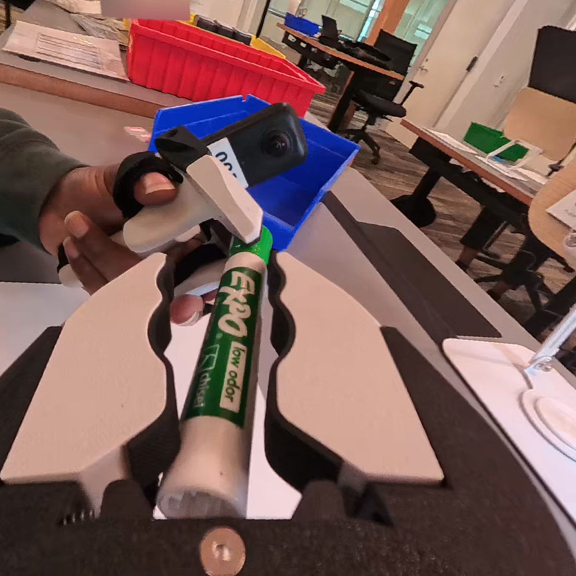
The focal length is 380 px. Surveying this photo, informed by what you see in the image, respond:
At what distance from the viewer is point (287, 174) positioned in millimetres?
694

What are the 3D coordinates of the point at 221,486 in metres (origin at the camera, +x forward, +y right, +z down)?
(0.076, -0.014, 0.039)

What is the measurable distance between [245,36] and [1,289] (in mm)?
973

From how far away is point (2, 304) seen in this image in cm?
25.8

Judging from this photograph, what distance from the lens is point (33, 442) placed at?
0.199ft

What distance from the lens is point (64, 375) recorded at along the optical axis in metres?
0.073

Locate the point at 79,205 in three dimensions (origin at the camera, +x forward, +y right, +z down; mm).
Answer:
(218, -130, -52)

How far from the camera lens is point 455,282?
2.100 feet

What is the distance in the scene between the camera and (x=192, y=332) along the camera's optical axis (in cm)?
32.2

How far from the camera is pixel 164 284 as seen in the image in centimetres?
11.0

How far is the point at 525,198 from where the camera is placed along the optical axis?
173.4 cm

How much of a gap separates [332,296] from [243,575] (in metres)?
0.071

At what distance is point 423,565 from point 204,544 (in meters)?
0.028

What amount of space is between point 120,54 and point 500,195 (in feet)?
5.700

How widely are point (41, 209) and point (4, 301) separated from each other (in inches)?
3.43

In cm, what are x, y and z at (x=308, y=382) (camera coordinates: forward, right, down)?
(8.1, 0.3, 1.9)

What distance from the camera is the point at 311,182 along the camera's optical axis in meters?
0.695

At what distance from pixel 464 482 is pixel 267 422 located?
0.034m
